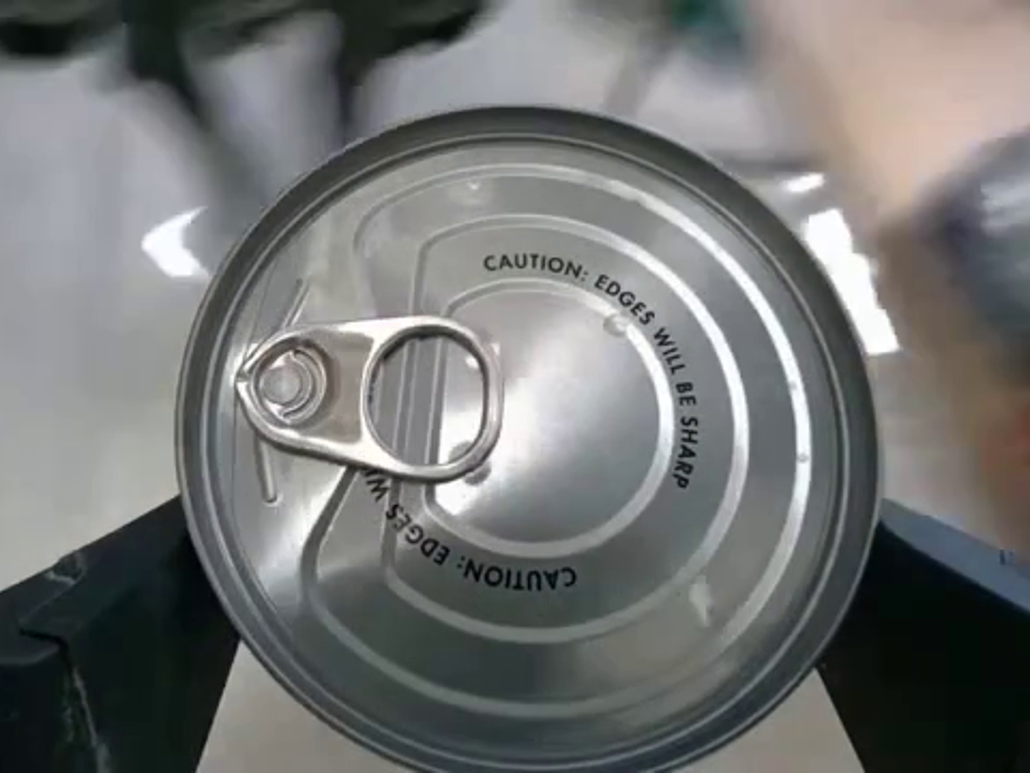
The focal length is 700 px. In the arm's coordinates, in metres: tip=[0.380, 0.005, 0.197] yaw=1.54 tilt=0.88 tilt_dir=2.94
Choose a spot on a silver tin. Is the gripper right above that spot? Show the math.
Silver tin: at (558, 613)
Going straight down, the gripper lands at: (529, 506)
Offset right in the image: about -0.005 m (as if seen from straight overhead; perspective puts the point's pixel right of the landing spot)
Offset up in the image: about -0.022 m
Image right, in the arm's axes = (cos(yaw), sin(yaw)) = (cos(1.54), sin(1.54)) = (0.031, 1.000)
Image up, in the arm's axes = (-sin(yaw), cos(yaw)) = (-1.000, 0.031)
Move = offset right * image right + offset up * image up = -0.005 * (0.031, 1.000) + (-0.022) * (-1.000, 0.031) = (0.022, -0.006) m
Goal = tip + move = (0.380, 0.005) + (0.022, -0.006) = (0.402, -0.001) m
Length of the move = sqrt(0.022^2 + (-0.006)^2) = 0.023 m
Lined up (within 0.02 m)? 0.023 >= 0.02, so no
